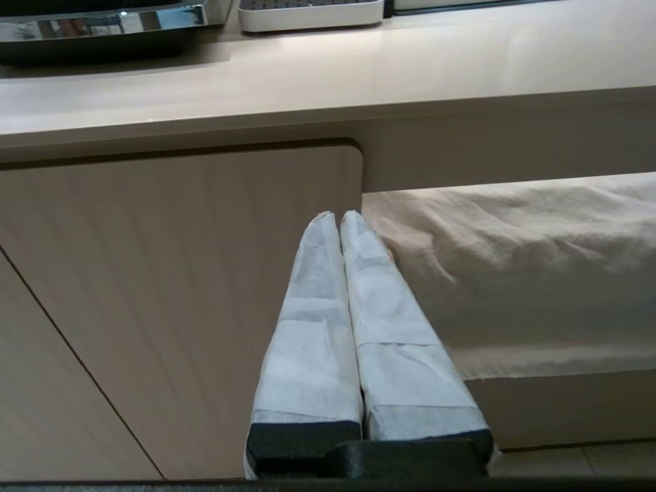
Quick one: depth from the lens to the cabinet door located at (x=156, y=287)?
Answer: Estimated at 54.5 cm.
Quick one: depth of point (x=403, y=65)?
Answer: Estimated at 49.0 cm.
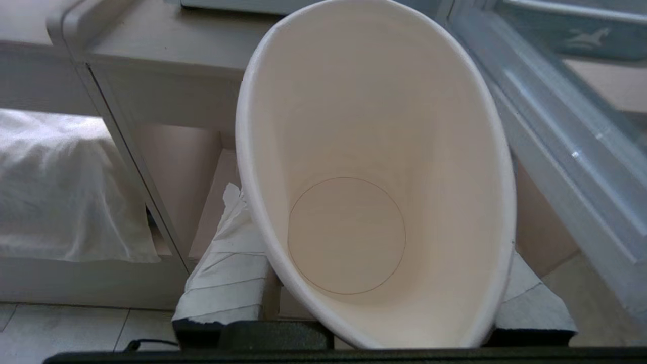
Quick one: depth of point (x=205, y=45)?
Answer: Estimated at 38.3 cm.
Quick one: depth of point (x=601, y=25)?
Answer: Estimated at 44.8 cm.
